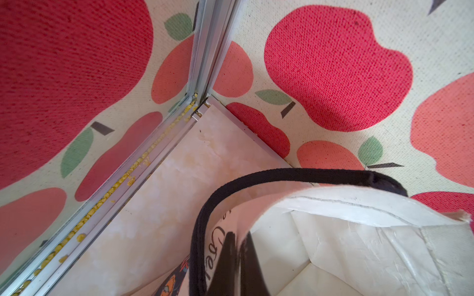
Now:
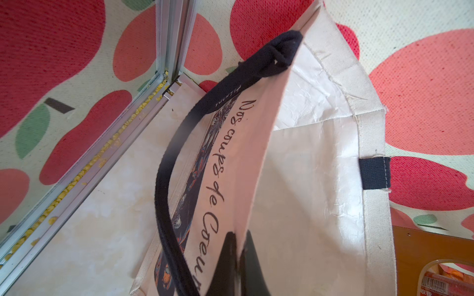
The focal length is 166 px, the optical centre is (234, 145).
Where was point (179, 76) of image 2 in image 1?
[207, 98]
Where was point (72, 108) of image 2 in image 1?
[112, 130]
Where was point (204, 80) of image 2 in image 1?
[232, 102]
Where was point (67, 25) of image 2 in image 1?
[120, 56]
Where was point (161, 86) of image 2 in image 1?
[189, 108]
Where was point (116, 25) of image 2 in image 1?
[159, 54]
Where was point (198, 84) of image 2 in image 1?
[225, 106]
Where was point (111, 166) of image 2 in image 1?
[140, 186]
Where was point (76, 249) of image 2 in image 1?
[100, 271]
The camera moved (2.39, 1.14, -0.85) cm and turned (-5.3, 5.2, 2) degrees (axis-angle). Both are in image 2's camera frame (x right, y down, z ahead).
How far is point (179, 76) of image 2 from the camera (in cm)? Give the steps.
Match in image 1: (207, 98)
Lens distortion: small
With the camera's turn undone = (207, 98) rotated by (5.3, -5.2, -2) degrees = (188, 81)
Shift in x = 188 - 179 = 9 px, too small to triangulate
Estimated depth: about 36.4 cm
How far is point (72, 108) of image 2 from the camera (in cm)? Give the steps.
Match in image 1: (112, 130)
Lens distortion: small
With the camera's turn undone = (112, 130) rotated by (5.3, -5.2, -2) degrees = (85, 118)
Shift in x = 85 - 72 = 13 px
Pixels from centre = 85 - 234 = -149 px
Depth = (focal length * move right - pixels from centre * move ahead) / shift = (166 * 2.39 - (-149) * (-0.85)) / 13 = (396.74 - 126.65) / 13 = 270.09 / 13 = 20.8 cm
